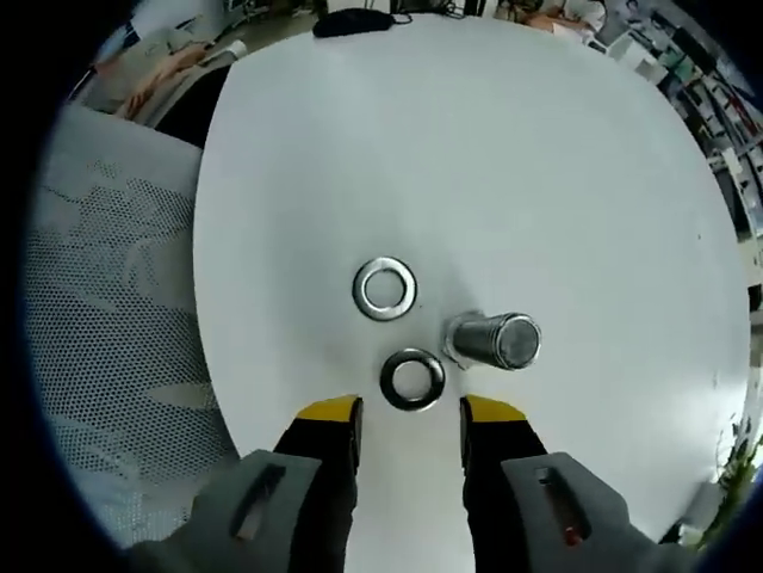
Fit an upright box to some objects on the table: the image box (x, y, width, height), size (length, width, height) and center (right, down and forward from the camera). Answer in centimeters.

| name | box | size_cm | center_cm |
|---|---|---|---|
| metal bolt | [443, 312, 98, 58] | [2.3, 2.2, 6.8] | [4.2, 2.4, 10.5] |

